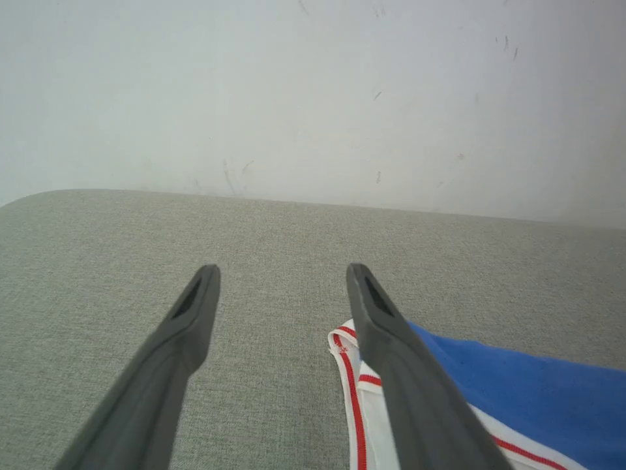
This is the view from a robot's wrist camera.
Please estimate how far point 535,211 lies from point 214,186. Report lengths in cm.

58.7

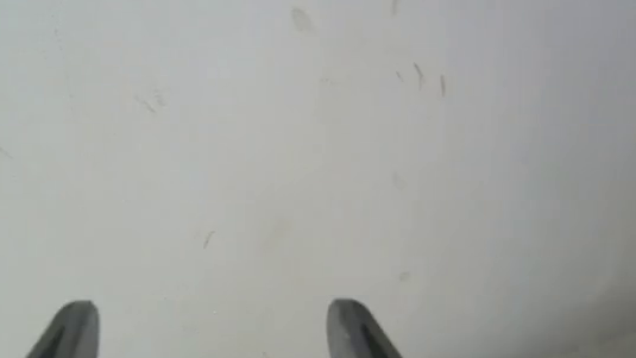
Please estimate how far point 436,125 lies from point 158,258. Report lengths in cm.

22.2

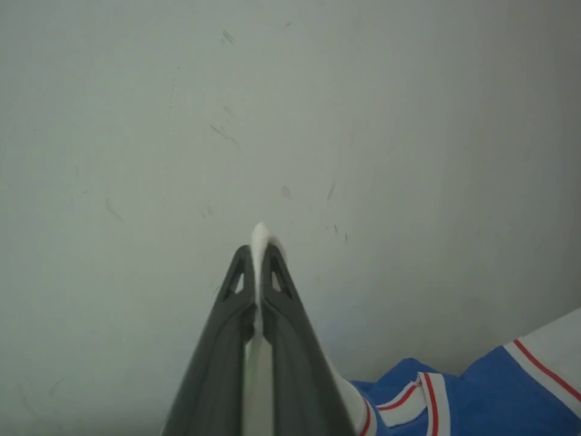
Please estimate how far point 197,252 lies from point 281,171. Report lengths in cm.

14.8

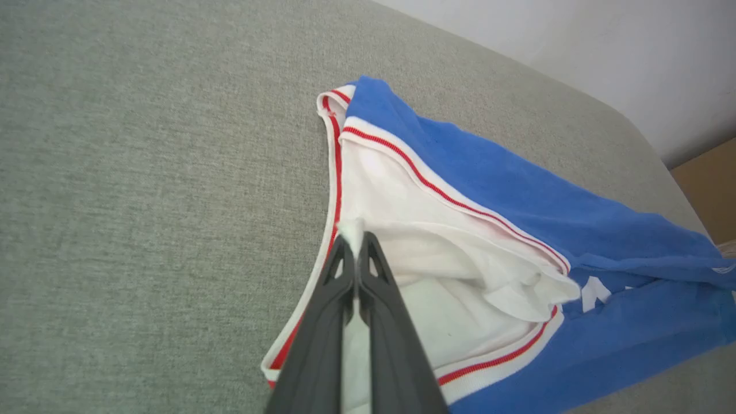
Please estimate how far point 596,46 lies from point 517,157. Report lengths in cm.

54.7

